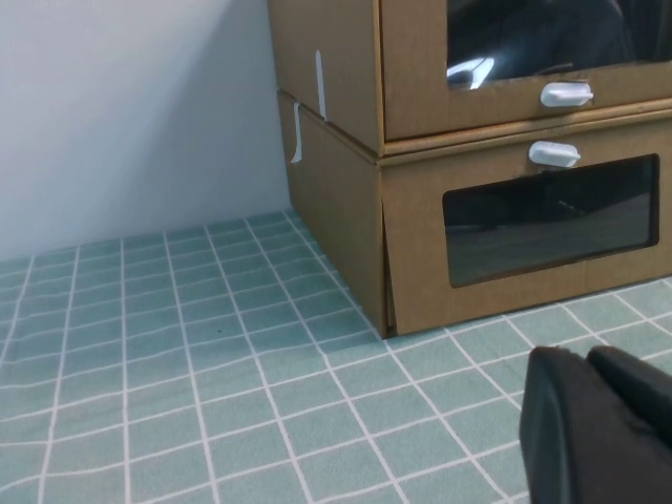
I'd like the distance from the camera to the pale wall located at <138, 106>.
68.6 cm
